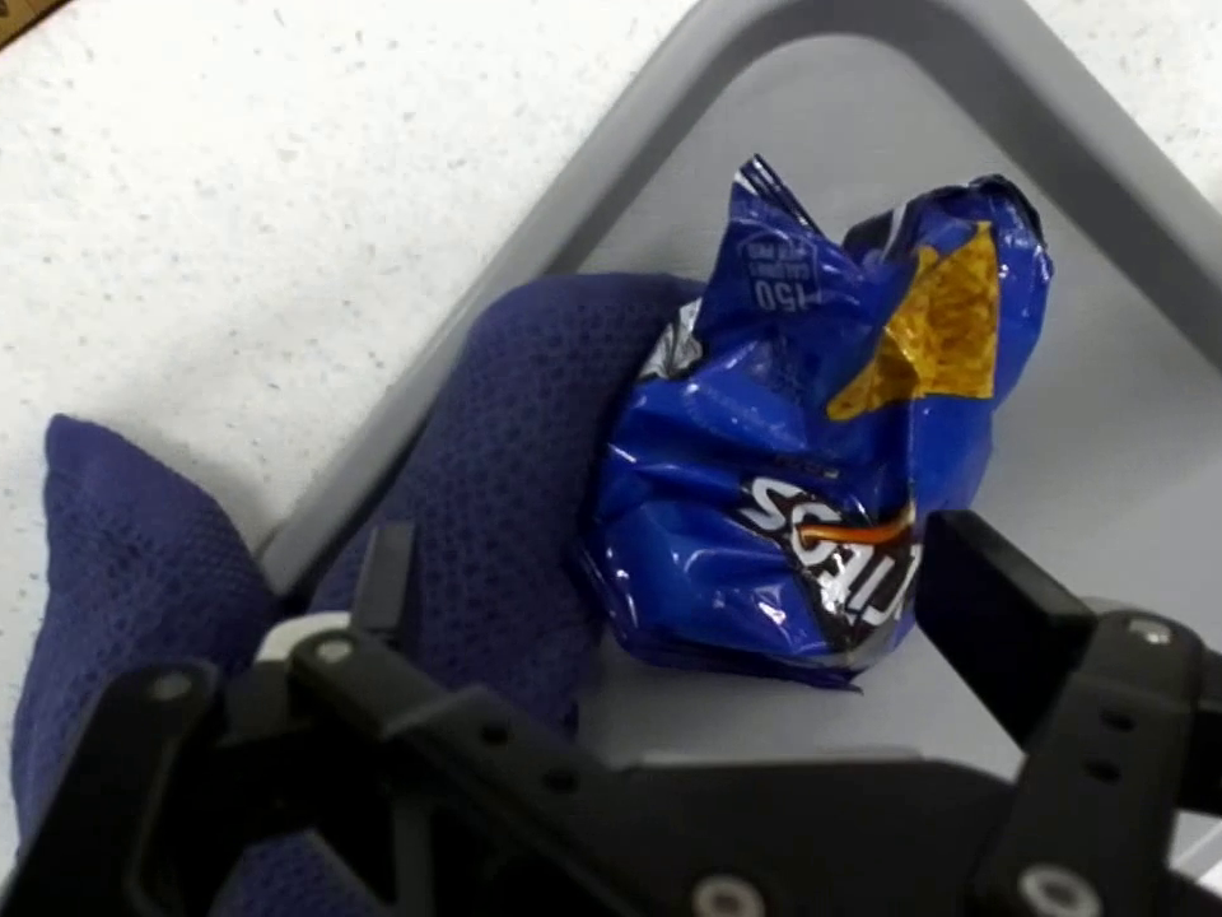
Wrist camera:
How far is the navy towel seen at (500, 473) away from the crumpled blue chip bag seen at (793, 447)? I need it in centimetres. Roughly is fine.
About 6 cm.
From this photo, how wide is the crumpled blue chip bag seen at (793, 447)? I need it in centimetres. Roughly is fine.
About 8 cm.
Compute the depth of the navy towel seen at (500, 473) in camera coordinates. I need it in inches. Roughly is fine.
About 8 in.
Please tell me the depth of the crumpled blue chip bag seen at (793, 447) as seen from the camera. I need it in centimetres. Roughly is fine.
About 20 cm.
